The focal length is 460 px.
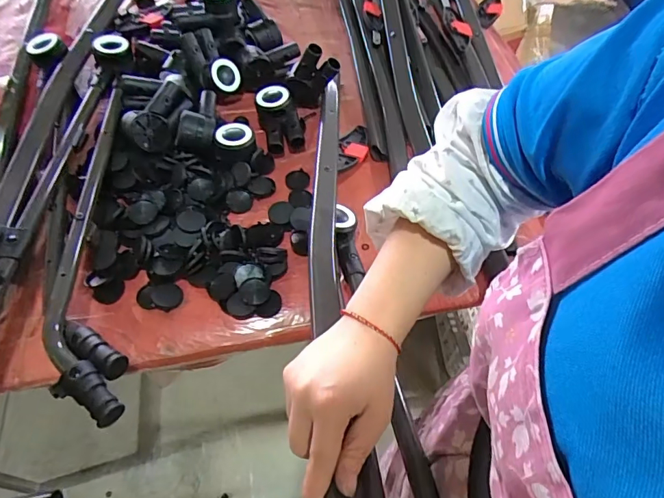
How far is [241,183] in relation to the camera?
0.62m

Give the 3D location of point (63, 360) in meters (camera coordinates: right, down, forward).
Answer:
(-0.255, 0.106, 0.438)

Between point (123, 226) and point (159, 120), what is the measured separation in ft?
0.55

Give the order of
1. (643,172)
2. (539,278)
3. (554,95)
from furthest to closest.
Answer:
(554,95) → (539,278) → (643,172)

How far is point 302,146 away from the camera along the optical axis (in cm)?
67.4

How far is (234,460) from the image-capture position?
3.982 feet

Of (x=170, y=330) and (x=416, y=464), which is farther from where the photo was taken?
(x=170, y=330)

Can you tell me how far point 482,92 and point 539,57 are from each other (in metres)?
1.77

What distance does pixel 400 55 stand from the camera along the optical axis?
0.77 m

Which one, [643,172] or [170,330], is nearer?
[643,172]

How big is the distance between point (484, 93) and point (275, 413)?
112.3cm

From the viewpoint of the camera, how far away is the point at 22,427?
1208 millimetres

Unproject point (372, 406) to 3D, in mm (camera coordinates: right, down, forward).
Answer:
(29, 113, 330)

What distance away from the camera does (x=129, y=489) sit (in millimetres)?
1177

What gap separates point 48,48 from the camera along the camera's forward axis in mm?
727

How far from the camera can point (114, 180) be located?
61.9cm

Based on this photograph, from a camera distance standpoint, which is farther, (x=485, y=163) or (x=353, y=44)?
(x=353, y=44)

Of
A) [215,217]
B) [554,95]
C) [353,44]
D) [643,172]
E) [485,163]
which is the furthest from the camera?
[353,44]

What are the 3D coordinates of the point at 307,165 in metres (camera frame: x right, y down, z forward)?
(-0.037, -0.122, 0.675)

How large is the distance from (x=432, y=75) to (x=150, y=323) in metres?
0.62

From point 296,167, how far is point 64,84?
1.218 feet

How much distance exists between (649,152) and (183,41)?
27.29 inches

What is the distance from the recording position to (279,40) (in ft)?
2.63
